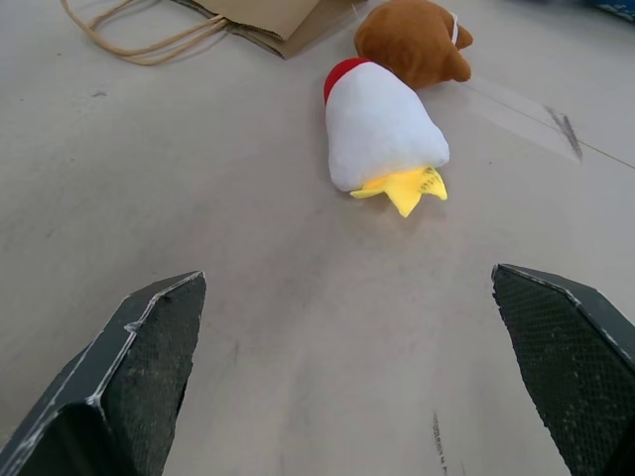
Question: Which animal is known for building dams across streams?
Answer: The beaver is known for building dams across streams.

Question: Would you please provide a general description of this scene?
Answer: The photo shows a pale, scuffed surface viewed from between two dark gripper fingers. Two soft toys lie near the top, one mainly white with red and yellow parts and the other brown. Part of a brown paper bag with a looped handle is visible at the upper edge.

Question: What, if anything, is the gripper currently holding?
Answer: The gripper is not holding anything.

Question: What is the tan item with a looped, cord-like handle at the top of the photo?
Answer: It appears to be a brown paper bag.

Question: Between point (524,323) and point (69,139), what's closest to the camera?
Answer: Point (524,323)

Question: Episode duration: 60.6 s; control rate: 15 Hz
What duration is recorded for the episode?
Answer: 60.6 seconds

